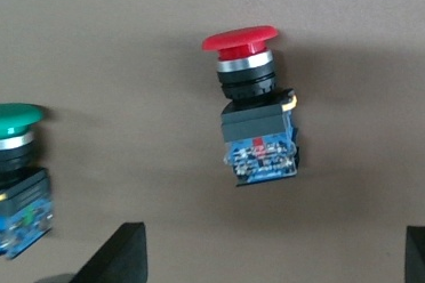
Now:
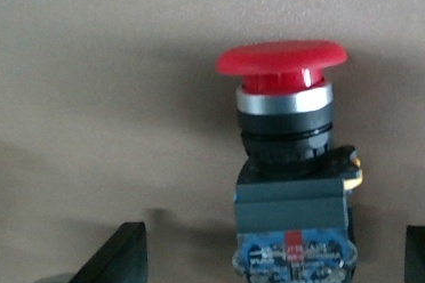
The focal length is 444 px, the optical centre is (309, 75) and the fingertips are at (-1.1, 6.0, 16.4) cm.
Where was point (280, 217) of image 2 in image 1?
[248, 130]
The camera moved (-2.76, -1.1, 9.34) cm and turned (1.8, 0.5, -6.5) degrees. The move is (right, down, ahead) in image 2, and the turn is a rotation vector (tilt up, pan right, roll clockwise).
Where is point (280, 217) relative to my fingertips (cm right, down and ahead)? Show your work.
Same point in image 1: (248, 130)
Lens distortion: small
With the camera's turn undone = (248, 130) rotated by (-1.8, -0.5, 6.5) degrees = (237, 137)
Parallax in y = 137 - 217 = -80 px
Pixels from centre = 137 - 75 = 62 px
Depth = (focal length * move down - pixels from centre * move ahead) / parallax = (444 * (-1.1) - 62 * 9.34) / (-80) = (-488.4 - 579.08) / (-80) = -1067.48 / (-80) = 13.3 cm
Right of the camera = (x - centre x) * depth / focal length = (280 - 309) * 13.3 / 444 = -0.9 cm
Down from the camera = (y - centre y) * depth / focal length = (217 - 75) * 13.3 / 444 = 4.3 cm
Offset = (right, down, depth) - fingertips = (-0.9, 4.3, 13.3) - (-1.1, 6.0, 16.4) = (0.2, -1.7, -3.1) cm
Is that point where the fingertips would close? no
